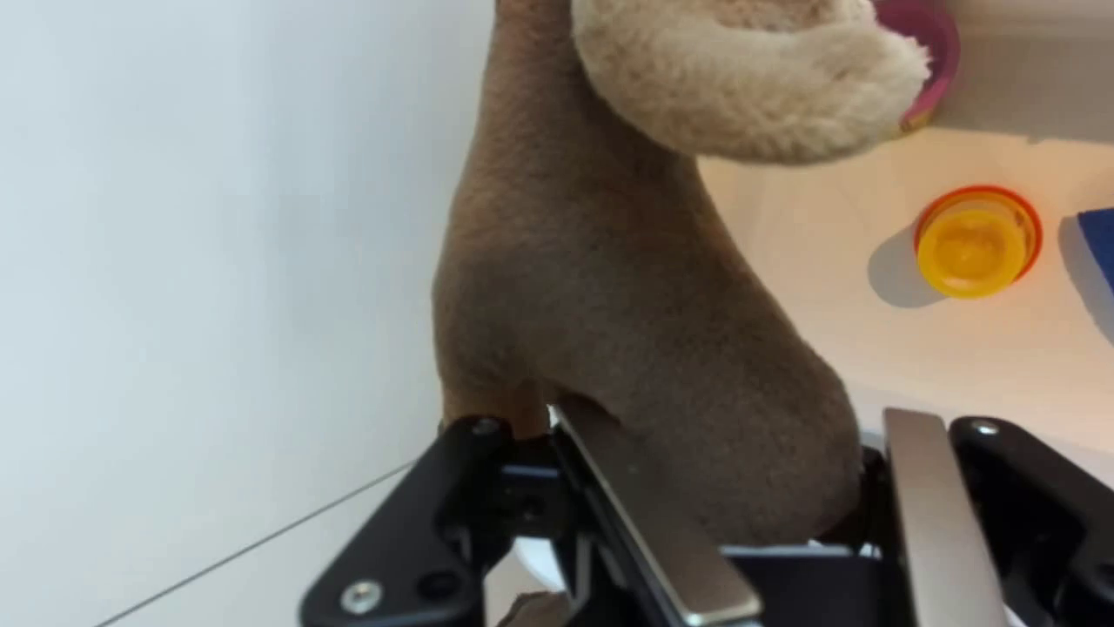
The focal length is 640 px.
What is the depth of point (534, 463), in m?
0.113
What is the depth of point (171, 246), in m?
0.479
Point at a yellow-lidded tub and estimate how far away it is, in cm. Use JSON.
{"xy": [971, 252], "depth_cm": 28.9}
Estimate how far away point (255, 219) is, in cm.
52.6
